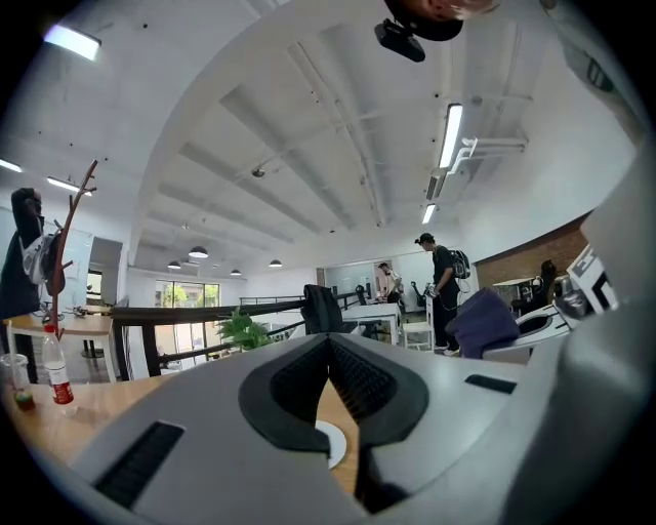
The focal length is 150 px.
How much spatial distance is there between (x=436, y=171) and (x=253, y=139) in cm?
326.1

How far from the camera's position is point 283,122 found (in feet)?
6.189

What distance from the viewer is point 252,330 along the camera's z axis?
580mm

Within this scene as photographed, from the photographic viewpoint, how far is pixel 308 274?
595.7 cm

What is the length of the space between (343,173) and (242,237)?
445.6 centimetres

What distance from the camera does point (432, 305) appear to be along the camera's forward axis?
6.305 feet

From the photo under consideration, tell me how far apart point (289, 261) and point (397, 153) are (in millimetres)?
5278

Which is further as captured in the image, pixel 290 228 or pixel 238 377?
pixel 290 228

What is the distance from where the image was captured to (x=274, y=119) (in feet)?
5.925

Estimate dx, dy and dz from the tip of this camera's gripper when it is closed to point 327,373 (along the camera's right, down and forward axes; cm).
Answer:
(-0.7, 2.8, -1.4)

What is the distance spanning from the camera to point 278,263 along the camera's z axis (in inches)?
233.33

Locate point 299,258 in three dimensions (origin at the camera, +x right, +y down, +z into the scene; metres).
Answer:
(-1.085, -0.025, 6.275)

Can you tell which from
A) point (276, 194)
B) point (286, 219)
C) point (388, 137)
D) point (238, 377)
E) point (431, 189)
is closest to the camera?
point (238, 377)

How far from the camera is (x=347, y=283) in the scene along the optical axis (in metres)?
5.819

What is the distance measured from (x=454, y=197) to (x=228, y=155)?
551.6 centimetres

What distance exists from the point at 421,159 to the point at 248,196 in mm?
4065

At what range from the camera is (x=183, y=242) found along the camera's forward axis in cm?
440.5

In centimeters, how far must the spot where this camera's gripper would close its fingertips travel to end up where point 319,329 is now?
133.4

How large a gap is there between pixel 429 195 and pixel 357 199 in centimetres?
193.0

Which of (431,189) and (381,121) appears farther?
(431,189)

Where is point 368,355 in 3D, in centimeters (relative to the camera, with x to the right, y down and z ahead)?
(2.2, 5.0, 7.2)

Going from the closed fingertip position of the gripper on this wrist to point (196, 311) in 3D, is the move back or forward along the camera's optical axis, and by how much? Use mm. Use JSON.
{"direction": "forward", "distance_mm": 533}

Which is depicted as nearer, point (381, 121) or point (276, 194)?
point (381, 121)

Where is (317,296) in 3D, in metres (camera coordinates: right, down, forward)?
(-0.088, 0.364, 1.476)

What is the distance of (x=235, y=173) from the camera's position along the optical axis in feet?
9.318

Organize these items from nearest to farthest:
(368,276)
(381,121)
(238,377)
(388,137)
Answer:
(238,377) < (381,121) < (388,137) < (368,276)

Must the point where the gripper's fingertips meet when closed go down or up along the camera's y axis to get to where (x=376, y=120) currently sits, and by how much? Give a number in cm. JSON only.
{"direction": "up", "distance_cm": 217.2}
